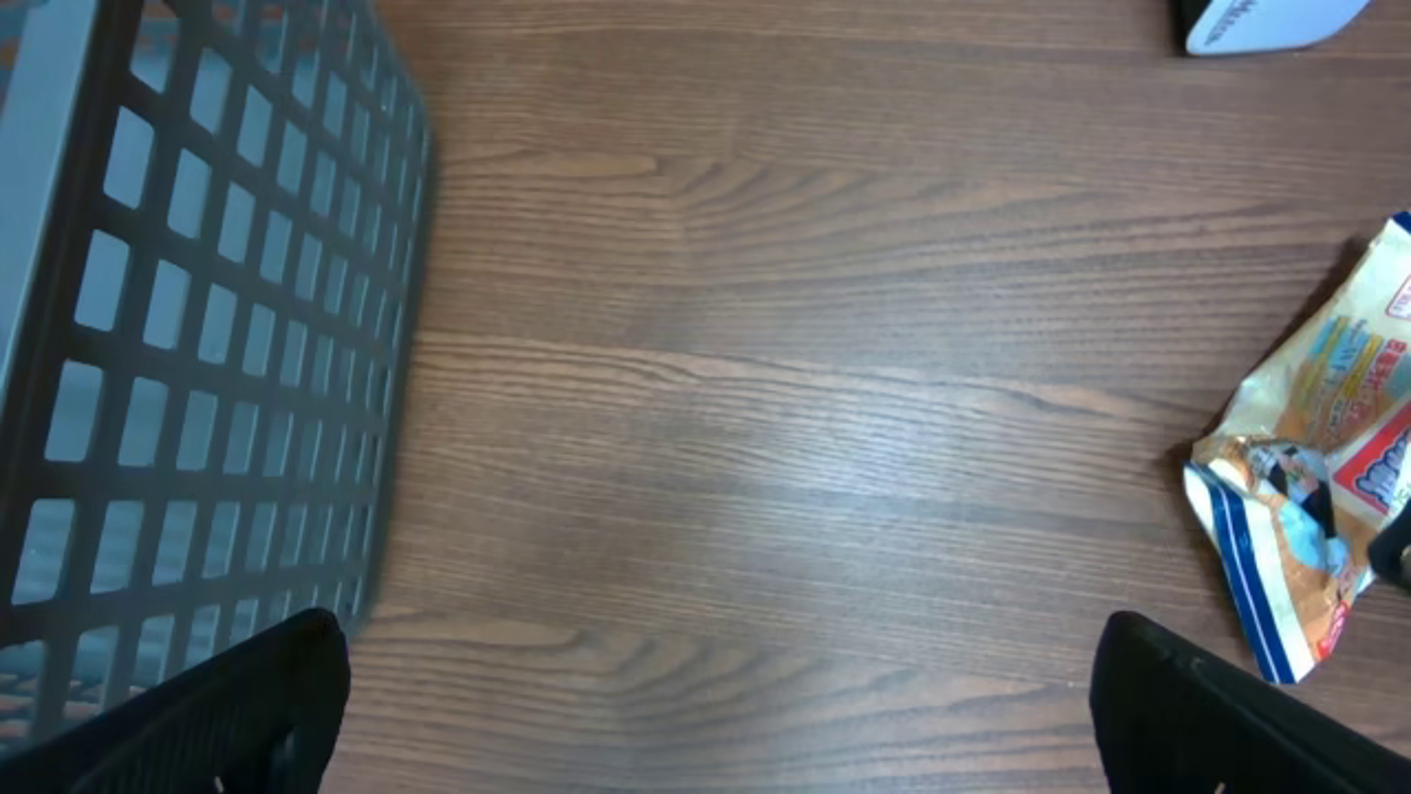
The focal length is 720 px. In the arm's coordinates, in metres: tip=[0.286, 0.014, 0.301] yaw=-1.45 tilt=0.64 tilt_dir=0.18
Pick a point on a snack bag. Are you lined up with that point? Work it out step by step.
Snack bag: at (1295, 473)
Spot straight below the gripper: (729, 561)
Error right in the picture ≈ 0.289 m
Error up in the picture ≈ 0.047 m
Picture right, in the arm's axes = (cos(yaw), sin(yaw)) = (cos(-1.45), sin(-1.45)) = (0.121, -0.993)
Picture up, in the arm's axes = (-sin(yaw), cos(yaw)) = (0.993, 0.121)
Move = error right * picture right + error up * picture up = 0.289 * (0.121, -0.993) + 0.047 * (0.993, 0.121) = (0.082, -0.281) m
Target = tip + move = (0.286, 0.014) + (0.082, -0.281) = (0.368, -0.267) m
Length of the move = sqrt(0.082^2 + (-0.281)^2) = 0.293 m
Lined up (within 0.02 m)? 0.293 >= 0.02, so no
